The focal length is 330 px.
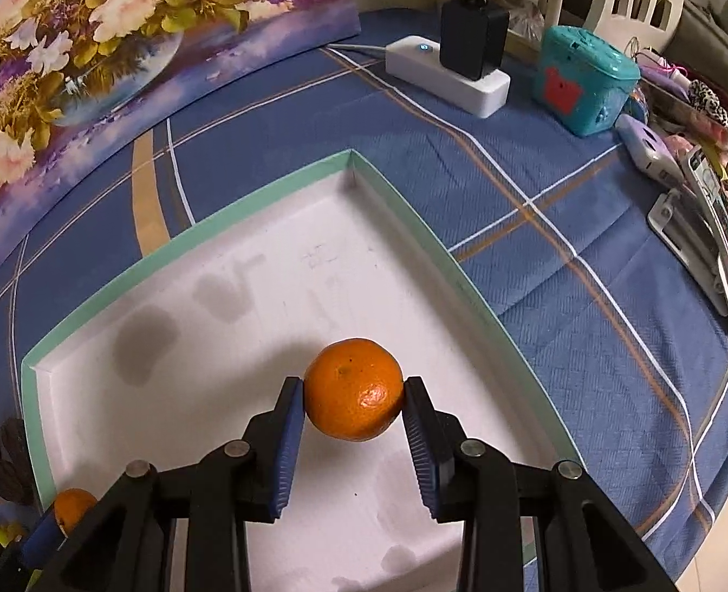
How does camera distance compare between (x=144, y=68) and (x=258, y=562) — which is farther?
(x=144, y=68)

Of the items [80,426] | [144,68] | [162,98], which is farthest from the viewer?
[162,98]

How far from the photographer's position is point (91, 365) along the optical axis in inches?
6.71

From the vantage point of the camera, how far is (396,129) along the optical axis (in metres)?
0.23

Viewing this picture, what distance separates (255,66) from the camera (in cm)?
29.0

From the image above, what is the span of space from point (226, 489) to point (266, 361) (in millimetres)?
111

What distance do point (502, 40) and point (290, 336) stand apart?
0.888 ft

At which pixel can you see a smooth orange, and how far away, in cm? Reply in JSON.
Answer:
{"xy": [352, 390], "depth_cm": 10.5}

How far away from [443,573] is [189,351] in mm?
183

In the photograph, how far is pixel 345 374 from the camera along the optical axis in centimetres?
10.8

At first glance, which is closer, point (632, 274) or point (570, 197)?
point (632, 274)

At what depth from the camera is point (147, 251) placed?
19.9 centimetres

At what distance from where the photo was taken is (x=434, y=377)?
6.20 inches

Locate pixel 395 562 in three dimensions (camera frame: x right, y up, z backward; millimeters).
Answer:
(17, -127, -121)

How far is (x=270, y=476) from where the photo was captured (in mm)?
66

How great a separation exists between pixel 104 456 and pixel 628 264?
37.0 centimetres

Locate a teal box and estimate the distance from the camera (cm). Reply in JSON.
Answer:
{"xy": [587, 80], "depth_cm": 17.9}

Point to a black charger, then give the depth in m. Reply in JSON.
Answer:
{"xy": [454, 66], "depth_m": 0.220}

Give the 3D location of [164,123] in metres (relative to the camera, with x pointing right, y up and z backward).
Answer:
(-0.212, 0.187, -0.275)

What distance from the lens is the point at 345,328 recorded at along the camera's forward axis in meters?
0.17
